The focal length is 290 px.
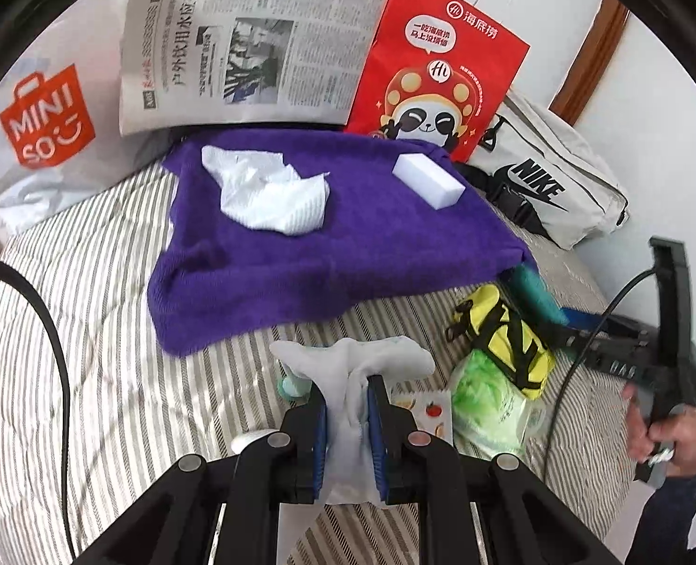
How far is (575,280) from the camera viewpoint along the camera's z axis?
38.1 cm

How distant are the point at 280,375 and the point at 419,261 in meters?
0.129

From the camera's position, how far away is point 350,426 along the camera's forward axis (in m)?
0.096

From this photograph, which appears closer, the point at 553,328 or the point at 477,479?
the point at 477,479

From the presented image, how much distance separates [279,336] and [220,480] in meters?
0.126

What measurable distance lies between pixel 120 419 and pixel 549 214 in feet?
1.944

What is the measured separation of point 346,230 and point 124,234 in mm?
202

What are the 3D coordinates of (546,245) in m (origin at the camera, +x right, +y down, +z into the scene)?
(0.337, -0.070, 0.409)

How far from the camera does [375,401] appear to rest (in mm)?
94

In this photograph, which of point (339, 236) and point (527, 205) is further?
point (527, 205)

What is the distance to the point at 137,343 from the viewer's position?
15.0 centimetres

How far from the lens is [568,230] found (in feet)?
1.314

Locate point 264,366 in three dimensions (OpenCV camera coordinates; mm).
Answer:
(-52, 51, 169)

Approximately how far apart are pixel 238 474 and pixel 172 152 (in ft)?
0.996

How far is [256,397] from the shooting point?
155 mm

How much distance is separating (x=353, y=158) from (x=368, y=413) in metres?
0.320

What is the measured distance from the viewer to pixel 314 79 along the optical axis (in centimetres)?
26.8

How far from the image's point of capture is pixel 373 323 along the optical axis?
8.28 inches

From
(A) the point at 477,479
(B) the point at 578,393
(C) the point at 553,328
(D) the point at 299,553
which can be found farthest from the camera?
(B) the point at 578,393

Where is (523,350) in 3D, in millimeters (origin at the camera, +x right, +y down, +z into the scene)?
(140, 51, 196)

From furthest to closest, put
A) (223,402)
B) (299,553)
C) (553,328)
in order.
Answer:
(553,328) > (223,402) > (299,553)

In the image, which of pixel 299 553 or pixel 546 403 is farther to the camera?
pixel 546 403

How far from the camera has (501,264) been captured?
272 millimetres
